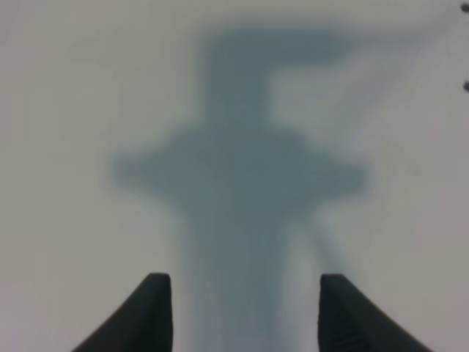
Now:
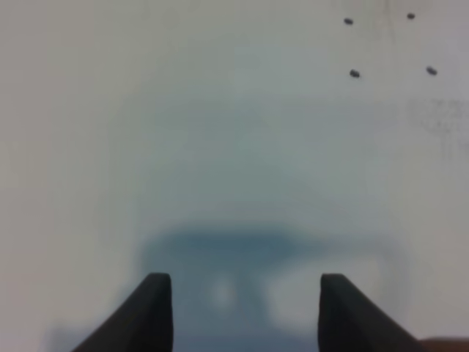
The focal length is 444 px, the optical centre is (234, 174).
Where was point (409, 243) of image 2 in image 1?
out of view
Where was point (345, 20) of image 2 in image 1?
[466, 11]
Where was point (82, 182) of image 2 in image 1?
[164, 241]
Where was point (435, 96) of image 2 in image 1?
out of view
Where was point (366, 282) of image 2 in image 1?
out of view
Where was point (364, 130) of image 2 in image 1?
out of view
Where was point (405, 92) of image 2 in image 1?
out of view
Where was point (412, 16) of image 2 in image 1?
out of view
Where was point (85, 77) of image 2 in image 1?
[154, 109]
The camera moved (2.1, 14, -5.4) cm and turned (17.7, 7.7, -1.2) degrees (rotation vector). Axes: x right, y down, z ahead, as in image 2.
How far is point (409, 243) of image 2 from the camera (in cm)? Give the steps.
Match in image 1: out of view, so can't triangulate
Depth ≈ 33.0 cm
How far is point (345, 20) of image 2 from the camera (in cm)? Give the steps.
Match in image 1: (466, 11)
Lens distortion: small
With the camera's turn undone = (466, 11) rotated by (-17.7, -7.7, 1.2) degrees = (385, 164)
Shift in y = 164 − 20 = 144 px
Pixels from centre = 164 − 174 = -10 px
Depth = (focal length × move down − pixels from centre × move ahead) / shift = (444 × 14 − (-10) × (-5.4)) / 144 = (6216 − 54) / 144 = 6162 / 144 = 42.8 cm
